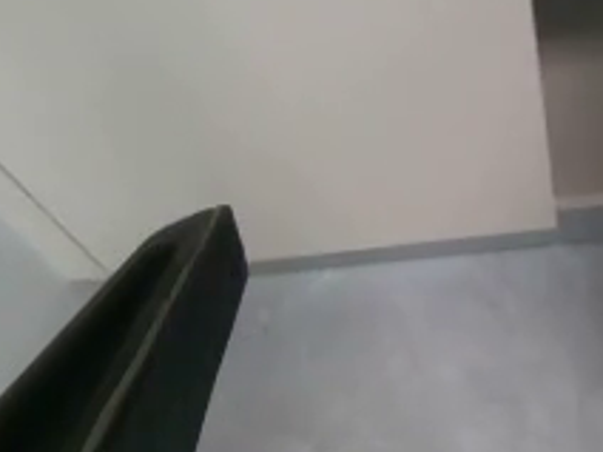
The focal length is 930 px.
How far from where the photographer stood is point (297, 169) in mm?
733

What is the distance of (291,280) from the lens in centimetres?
89.2

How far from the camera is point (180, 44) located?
633 millimetres

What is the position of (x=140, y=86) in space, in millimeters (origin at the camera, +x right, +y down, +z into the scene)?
(-102, -93, 671)

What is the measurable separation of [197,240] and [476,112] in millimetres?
551

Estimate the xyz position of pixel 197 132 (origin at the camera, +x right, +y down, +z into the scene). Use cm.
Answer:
(-6.9, -6.7, 70.6)

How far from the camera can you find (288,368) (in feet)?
2.784

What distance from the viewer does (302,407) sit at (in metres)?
0.830

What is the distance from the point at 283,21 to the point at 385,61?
7.1cm

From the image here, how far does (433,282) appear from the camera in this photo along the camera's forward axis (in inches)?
33.40

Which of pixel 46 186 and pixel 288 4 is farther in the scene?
pixel 46 186

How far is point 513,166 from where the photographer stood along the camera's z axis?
2.334 ft

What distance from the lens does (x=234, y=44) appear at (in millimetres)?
628

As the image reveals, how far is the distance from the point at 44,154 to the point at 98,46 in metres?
0.132

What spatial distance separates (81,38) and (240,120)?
11.5 centimetres

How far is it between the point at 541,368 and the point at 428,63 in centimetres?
30.4

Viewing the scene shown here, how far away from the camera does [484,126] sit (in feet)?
2.219

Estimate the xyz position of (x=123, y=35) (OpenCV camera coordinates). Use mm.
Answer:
(-106, -119, 631)

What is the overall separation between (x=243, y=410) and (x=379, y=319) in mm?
143
